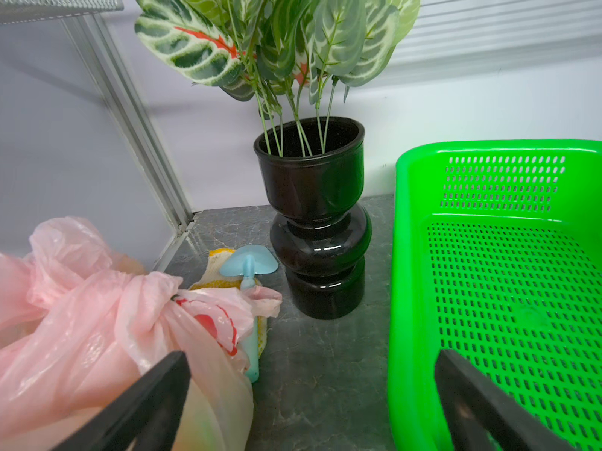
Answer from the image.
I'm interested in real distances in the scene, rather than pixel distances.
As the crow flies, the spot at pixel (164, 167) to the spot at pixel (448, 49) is 49 cm.
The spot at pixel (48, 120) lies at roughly 31 cm from the camera.
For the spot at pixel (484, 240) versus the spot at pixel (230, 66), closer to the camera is the spot at pixel (230, 66).
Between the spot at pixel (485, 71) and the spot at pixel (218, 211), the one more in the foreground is the spot at pixel (485, 71).
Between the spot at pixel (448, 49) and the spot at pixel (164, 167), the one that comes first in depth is the spot at pixel (448, 49).
